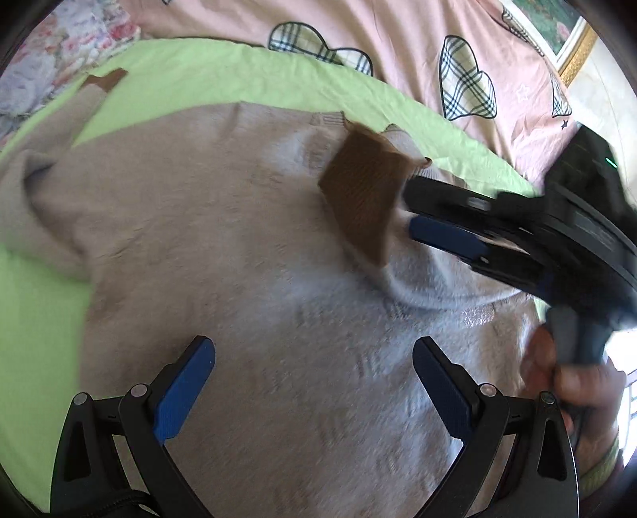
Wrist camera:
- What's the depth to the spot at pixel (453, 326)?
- 191 mm
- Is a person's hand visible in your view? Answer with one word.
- Yes
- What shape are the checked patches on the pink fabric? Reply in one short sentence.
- The checked patches are heart-shaped.
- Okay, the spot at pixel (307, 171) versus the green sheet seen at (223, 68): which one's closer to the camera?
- the spot at pixel (307, 171)
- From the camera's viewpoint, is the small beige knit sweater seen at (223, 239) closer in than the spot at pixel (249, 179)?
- yep
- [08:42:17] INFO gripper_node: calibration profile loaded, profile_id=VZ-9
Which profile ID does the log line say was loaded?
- VZ-9
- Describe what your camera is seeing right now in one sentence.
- A beige knit garment with brown cuffs lies on a light green sheet, with my gripper jaws in front and a hand holding another black gripper on the right.
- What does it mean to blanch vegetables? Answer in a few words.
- Boil briefly, then chill in ice water
